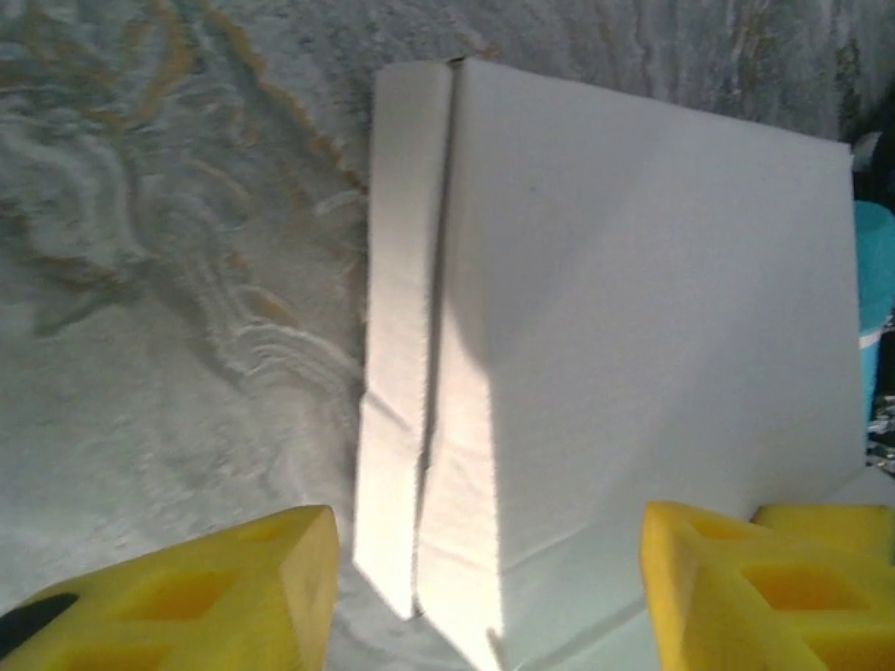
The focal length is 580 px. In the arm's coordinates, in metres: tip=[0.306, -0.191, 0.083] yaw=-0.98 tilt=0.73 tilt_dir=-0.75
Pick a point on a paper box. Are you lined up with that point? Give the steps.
Paper box: pixel (613, 277)
Where the gripper would land, going straight down: (305, 401)
Gap right in the picture ≈ 0.056 m
Gap up in the picture ≈ 0.031 m
Picture right, in the arm's axes = (cos(yaw), sin(yaw)) = (cos(-0.98), sin(-0.98)) = (0.557, -0.830)
Picture up, in the arm's axes = (-sin(yaw), cos(yaw)) = (0.830, 0.557)
Move = gap right × picture right + gap up × picture up = 0.056 × (0.557, -0.830) + 0.031 × (0.830, 0.557) = (0.057, -0.029) m
Goal = tip + move = (0.306, -0.191) + (0.057, -0.029) = (0.363, -0.220) m
Distance to move = √(0.057² + (-0.029)²) = 0.064 m
Lined up (within 0.02 m)? 0.064 ≥ 0.02, so no
